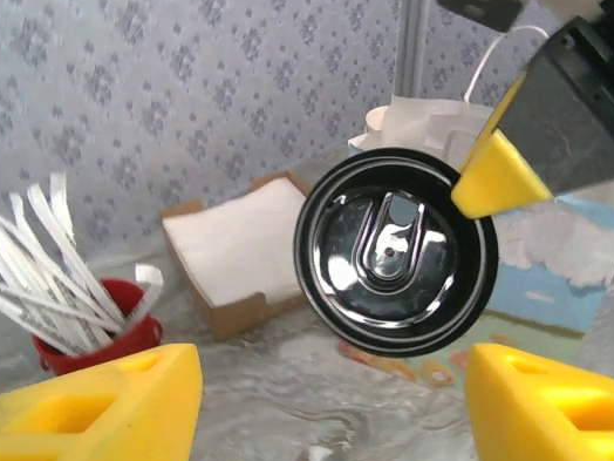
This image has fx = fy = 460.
What's the left-right separation from the fingertips to the lid at column 396, row 269? (in centimetres)

right 3.0

From the fingertips, how far forward (along the gripper axis) is the lid at column 396, row 269? (in centimetres) Digits only.

10.7

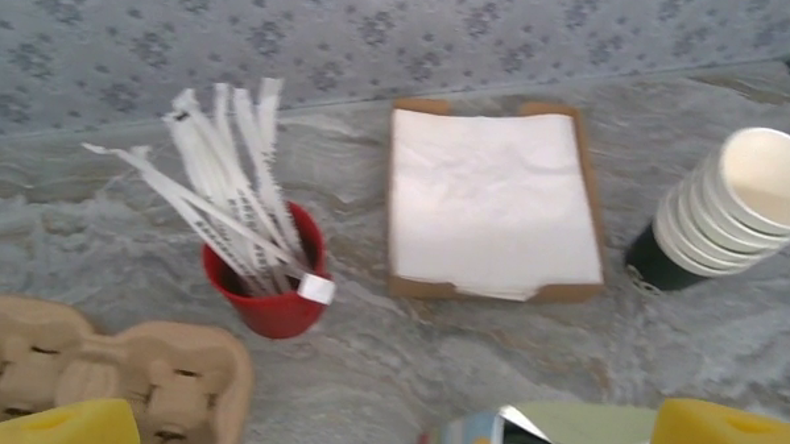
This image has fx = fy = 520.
What's the left-right separation from the fingertips to the brown cup carrier at column 32, row 357? (in centimetres)

left 27.0

From the fingertips, how far forward (along the gripper axis) is the brown cup carrier at column 32, row 357? (in centimetres) Digits only.

23.5

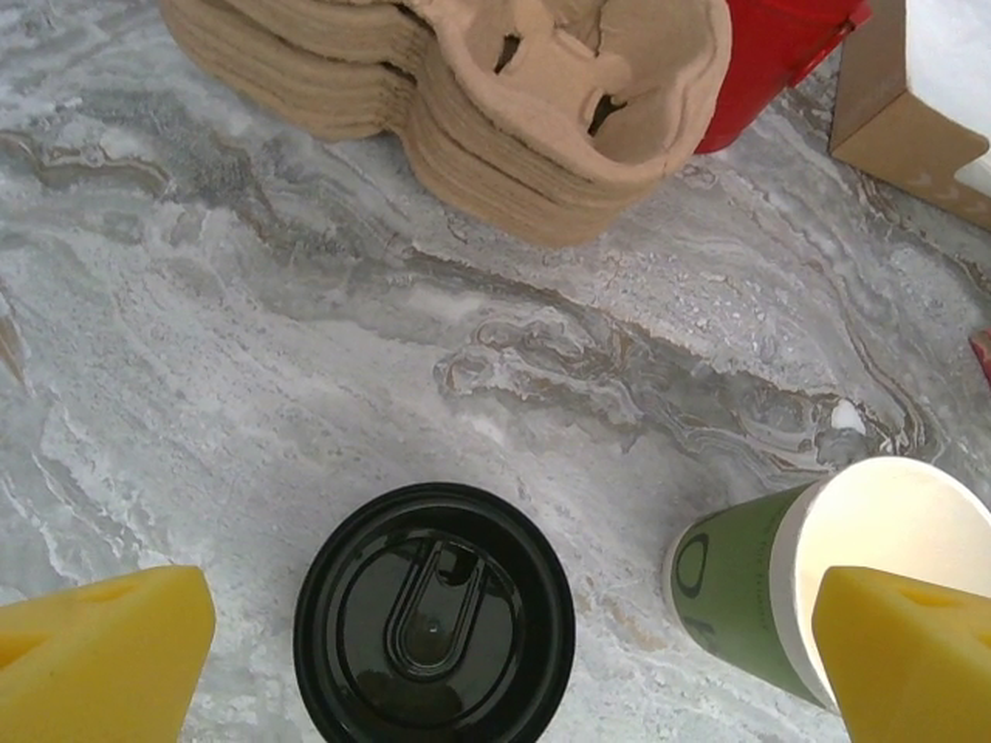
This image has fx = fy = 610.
What's the left-right separation from the fingertips to the black lid at column 435, row 612? (in centimetres)

left 2.5

From the fingertips, how far forward (along the gripper axis) is the black lid at column 435, row 612? (in centimetres) Digits only.

8.2

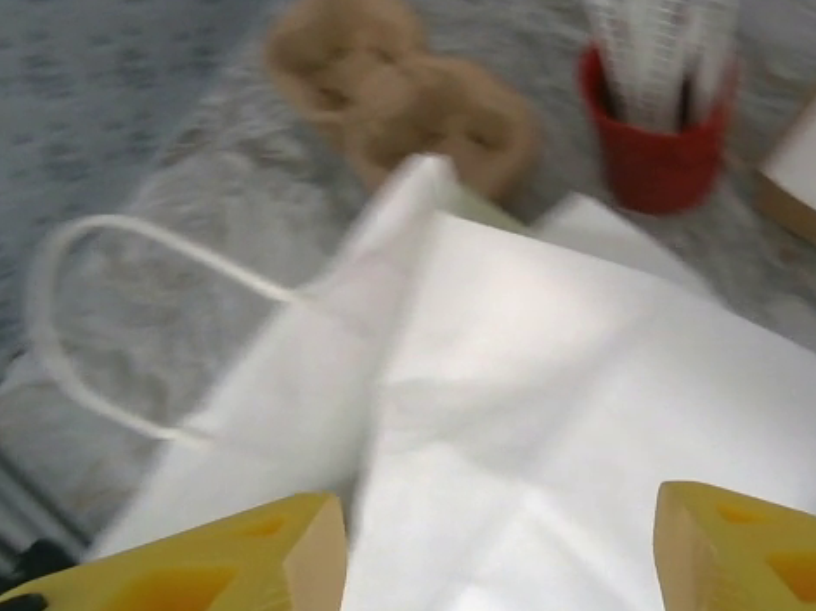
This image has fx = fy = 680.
What's the left-right separation from the fingertips to the red cup at column 659, row 173? (in centimetres)

right 11.2

From the fingertips, how far forward (along the gripper axis) is the red cup at column 659, row 173? (in centimetres) Digits only.

36.1

